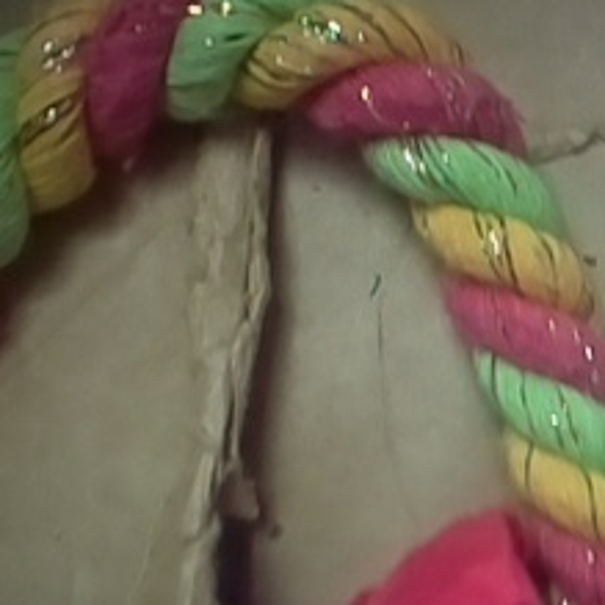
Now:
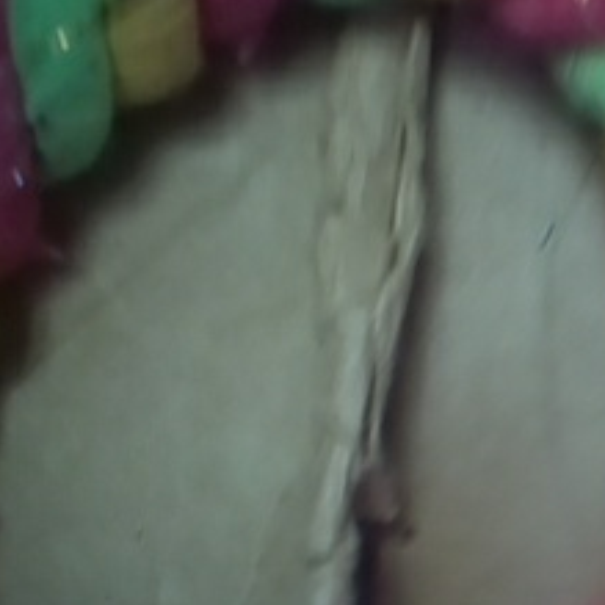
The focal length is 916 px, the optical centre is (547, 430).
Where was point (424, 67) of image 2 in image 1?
[266, 162]
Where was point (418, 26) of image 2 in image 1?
[260, 131]
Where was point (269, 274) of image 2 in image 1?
[156, 331]
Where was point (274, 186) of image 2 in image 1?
[158, 263]
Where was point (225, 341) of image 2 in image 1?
[124, 385]
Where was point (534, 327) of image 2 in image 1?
[369, 360]
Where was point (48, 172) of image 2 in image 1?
out of view
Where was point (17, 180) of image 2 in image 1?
out of view
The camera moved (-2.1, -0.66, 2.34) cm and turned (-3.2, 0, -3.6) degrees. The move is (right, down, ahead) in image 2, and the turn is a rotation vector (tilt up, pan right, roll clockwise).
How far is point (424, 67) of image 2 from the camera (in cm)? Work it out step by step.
Match in image 1: (266, 162)
Lens distortion: small
Corrected for the turn = (266, 162) rotated by (3.2, 0, 3.6) degrees = (280, 88)
Disparity in x = 280 - 424 = -144 px
Pixels from centre = 280 - 547 = -267 px
Depth = (focal length * move right - pixels from centre * move ahead) / disparity = (916 * (-2.1) - (-267) * 2.34) / (-144) = (-1923.6 - (-624.78)) / (-144) = -1298.82 / (-144) = 9.0 cm
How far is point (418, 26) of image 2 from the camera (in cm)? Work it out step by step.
Match in image 1: (260, 131)
Lens distortion: too large to triangulate
Depth ~ 8.7 cm
